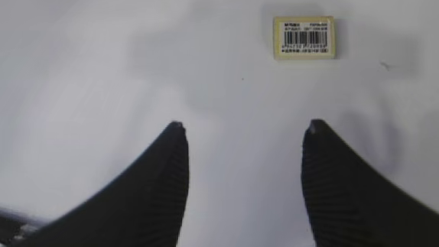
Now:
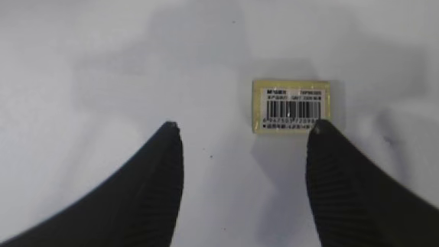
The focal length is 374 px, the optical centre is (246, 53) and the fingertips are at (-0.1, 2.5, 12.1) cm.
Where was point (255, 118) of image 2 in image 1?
[276, 45]
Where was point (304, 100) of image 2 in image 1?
[313, 30]
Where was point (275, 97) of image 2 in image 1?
[291, 28]
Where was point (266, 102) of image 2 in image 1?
[284, 32]
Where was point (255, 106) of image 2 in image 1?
[275, 36]
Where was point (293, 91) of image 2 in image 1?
[305, 24]
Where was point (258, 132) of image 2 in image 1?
[278, 56]
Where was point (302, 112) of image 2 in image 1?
[312, 39]
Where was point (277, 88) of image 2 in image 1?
[292, 22]
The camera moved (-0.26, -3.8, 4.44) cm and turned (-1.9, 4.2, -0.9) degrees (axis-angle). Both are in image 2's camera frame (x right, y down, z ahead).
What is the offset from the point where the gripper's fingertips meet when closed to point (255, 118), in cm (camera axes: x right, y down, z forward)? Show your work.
In image 1: (276, 45)
Lens distortion: small
Corrected for the turn = (276, 45) rotated by (1.9, -4.2, 0.9) degrees = (249, 33)
Parallax in y = 33 - 118 = -85 px
Pixels from centre = 33 - 53 = -20 px
Depth = (focal length × move down - pixels from centre × move ahead) / parallax = (374 × (-3.8) - (-20) × 4.44) / (-85) = (-1421.2 - (-88.8)) / (-85) = -1332.4 / (-85) = 15.7 cm
Right of the camera = (x - centre x) × depth / focal length = (255 - 246) × 15.7 / 374 = 0.4 cm
Down from the camera = (y - centre y) × depth / focal length = (118 - 53) × 15.7 / 374 = 2.7 cm
From the fingertips = (right, down, depth) - fingertips = (0.4, 2.7, 15.7) - (-0.1, 2.5, 12.1) = (0.5, 0.2, 3.6) cm
Between the fingers? no
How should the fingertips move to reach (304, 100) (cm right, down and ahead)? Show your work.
In image 1: (313, 30)
Lens distortion: small
Corrected for the turn = (313, 30) rotated by (1.9, -4.2, 0.9) degrees = (286, 19)
Parallax in y = 19 - 100 = -81 px
Pixels from centre = 19 - 53 = -34 px
Depth = (focal length × move down - pixels from centre × move ahead) / parallax = (374 × (-3.8) - (-34) × 4.44) / (-81) = (-1421.2 - (-150.96)) / (-81) = -1270.24 / (-81) = 15.7 cm
Right of the camera = (x - centre x) × depth / focal length = (304 - 246) × 15.7 / 374 = 2.4 cm
Down from the camera = (y - centre y) × depth / focal length = (100 - 53) × 15.7 / 374 = 2.0 cm
From the fingertips = (right, down, depth) - fingertips = (2.4, 2.0, 15.7) - (-0.1, 2.5, 12.1) = (2.5, -0.5, 3.6) cm
Between the fingers? no
